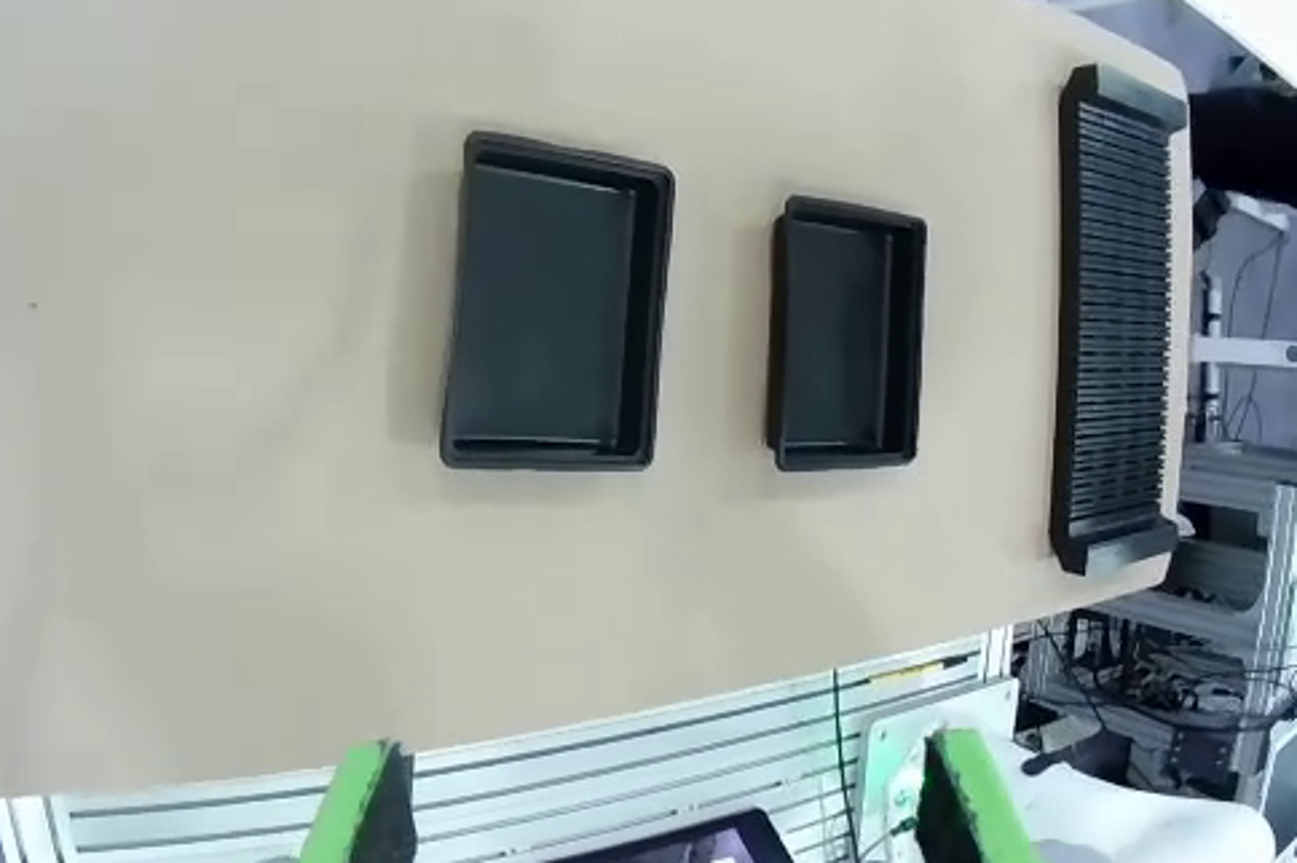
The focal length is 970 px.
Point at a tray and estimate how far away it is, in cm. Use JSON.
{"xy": [566, 226], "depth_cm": 58.3}
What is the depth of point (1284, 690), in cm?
165.3
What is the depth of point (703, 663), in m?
0.682
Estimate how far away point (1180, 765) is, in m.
1.820
